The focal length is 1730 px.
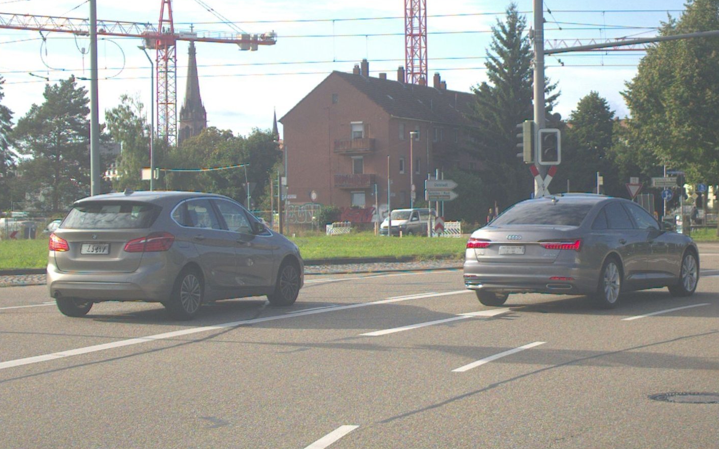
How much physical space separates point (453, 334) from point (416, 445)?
26.1 ft

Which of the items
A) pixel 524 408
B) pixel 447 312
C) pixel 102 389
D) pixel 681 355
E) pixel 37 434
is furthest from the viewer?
pixel 447 312

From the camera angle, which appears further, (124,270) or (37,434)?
(124,270)

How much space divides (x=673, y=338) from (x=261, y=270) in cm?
629

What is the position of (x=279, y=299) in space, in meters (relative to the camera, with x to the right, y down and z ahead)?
(-1.06, 0.99, 23.05)

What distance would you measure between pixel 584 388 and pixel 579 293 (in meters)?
8.27

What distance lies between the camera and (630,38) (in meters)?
47.0

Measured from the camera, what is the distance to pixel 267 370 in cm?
1515

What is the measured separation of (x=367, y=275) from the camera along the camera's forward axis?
98.6 feet

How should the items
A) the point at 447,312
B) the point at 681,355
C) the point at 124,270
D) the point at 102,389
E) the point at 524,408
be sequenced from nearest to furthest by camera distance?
1. the point at 524,408
2. the point at 102,389
3. the point at 681,355
4. the point at 124,270
5. the point at 447,312

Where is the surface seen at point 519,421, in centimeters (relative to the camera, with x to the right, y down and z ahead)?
(110, 135, 1185)

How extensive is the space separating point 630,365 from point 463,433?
4.73 metres

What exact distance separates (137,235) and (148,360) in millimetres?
4270

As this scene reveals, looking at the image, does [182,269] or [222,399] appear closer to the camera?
[222,399]

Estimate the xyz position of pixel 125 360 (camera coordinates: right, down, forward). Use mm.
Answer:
(-2168, 1255, 16062)

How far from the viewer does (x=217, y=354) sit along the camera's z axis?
1665 cm

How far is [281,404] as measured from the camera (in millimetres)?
12710

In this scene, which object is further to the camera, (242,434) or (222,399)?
(222,399)

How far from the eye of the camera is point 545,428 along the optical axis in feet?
37.8

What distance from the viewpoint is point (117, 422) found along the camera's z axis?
11.7m

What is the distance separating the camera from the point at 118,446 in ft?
34.8

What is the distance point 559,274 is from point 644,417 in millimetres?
9283

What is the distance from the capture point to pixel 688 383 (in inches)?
551
